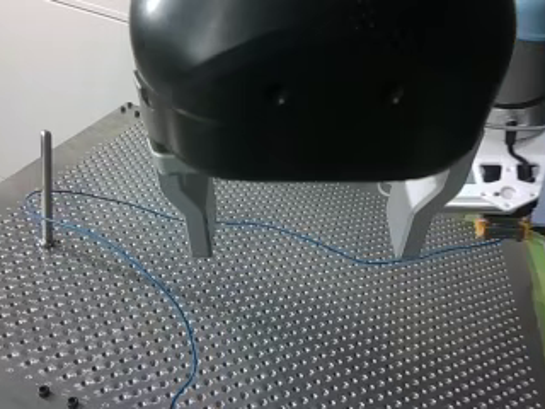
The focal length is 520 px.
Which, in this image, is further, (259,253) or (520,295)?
(520,295)

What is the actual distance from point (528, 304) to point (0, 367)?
711 millimetres

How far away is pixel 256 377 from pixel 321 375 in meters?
0.075

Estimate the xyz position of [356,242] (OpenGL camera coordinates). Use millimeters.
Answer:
(134, -61, -823)

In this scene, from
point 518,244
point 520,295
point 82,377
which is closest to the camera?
point 82,377

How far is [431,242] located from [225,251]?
0.366 meters

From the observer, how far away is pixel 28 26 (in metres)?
1.539

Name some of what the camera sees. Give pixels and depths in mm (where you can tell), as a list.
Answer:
- blue cable (300, 236)
- upright post (46, 186): 607 mm

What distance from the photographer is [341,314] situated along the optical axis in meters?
0.669

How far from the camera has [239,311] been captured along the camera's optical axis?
631 millimetres

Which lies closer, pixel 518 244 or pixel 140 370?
pixel 140 370

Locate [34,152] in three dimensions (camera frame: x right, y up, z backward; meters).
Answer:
(-0.802, 0.175, -1.751)

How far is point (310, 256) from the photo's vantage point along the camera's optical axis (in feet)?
2.496

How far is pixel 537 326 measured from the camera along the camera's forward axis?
0.742 metres

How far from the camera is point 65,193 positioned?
0.754 m

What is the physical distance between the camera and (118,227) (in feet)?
2.346

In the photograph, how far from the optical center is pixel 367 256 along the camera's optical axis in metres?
0.795

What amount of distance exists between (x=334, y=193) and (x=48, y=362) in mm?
576
